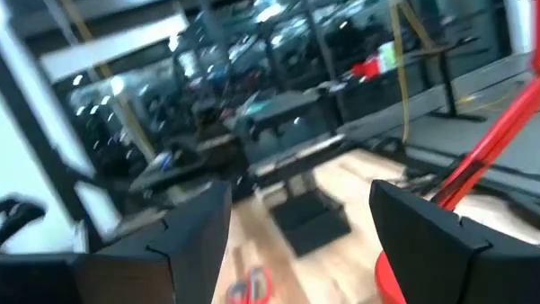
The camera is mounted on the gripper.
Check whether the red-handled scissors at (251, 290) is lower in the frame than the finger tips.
Yes.
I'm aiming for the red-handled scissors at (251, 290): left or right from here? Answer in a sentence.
The red-handled scissors at (251, 290) lies to the gripper's left.
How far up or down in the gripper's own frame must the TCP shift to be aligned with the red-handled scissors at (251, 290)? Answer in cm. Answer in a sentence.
The up/down move of the end effector in its own frame that lines it up with the red-handled scissors at (251, 290) is 30.2 centimetres down.
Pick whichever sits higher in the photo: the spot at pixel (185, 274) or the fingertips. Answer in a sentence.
The fingertips are higher in the photo.
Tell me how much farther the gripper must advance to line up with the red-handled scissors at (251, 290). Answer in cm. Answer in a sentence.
Only counting the approach direction, the red-handled scissors at (251, 290) is forward of the fingertip plane by 22.9 centimetres.
